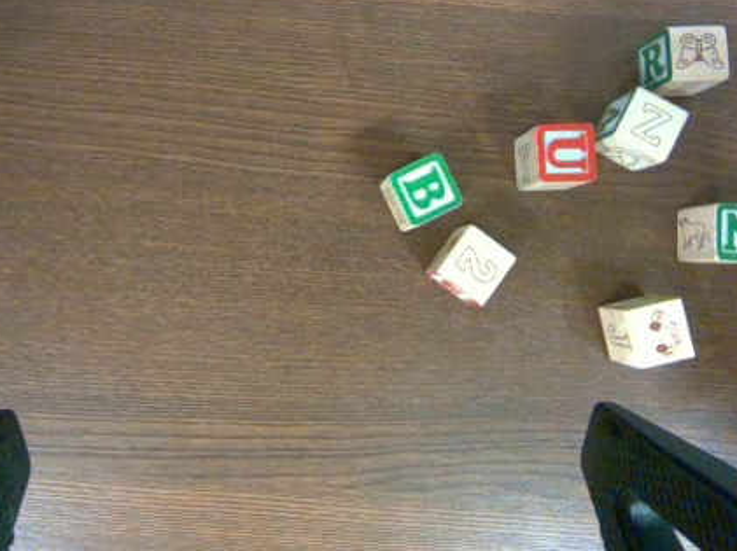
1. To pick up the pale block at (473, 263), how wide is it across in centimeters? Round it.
~3 centimetres
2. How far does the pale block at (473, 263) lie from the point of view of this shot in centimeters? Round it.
~29 centimetres
